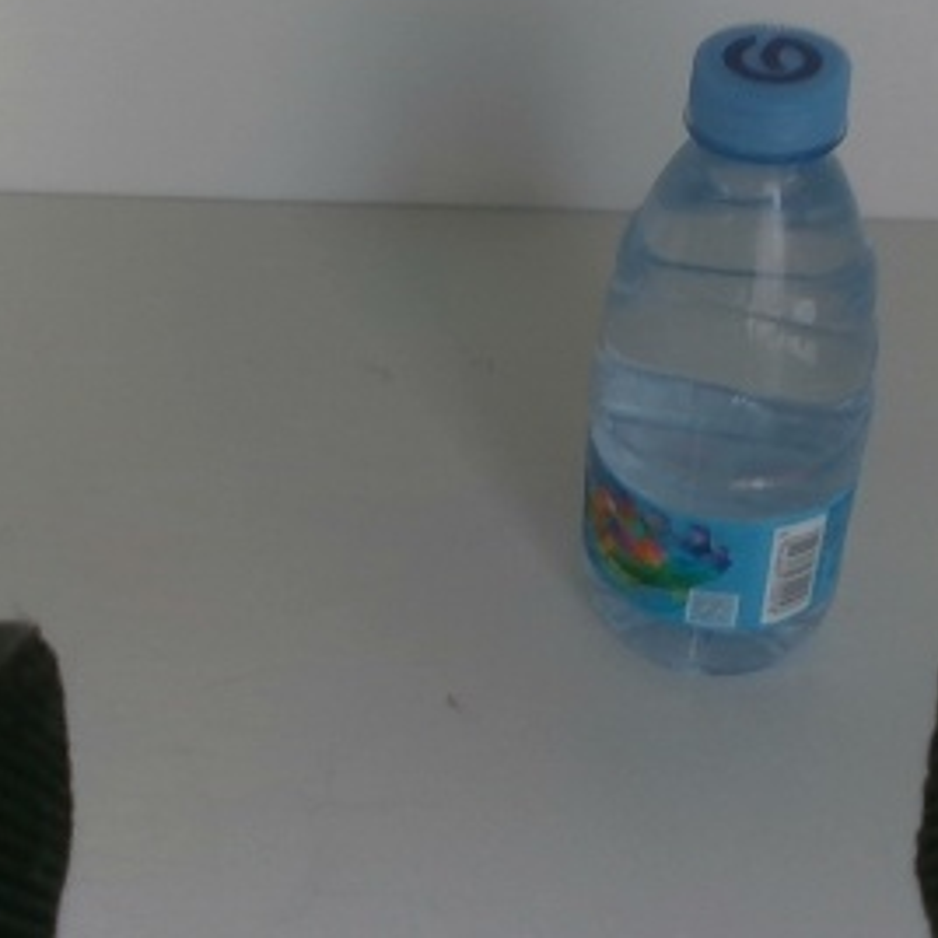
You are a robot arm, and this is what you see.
Does the cap stretch wider than 0.015 metres? Yes or no?
Yes
At what distance from the camera does the bottle label appear? Answer in meters. Roughly is fine. Just the number.
0.37
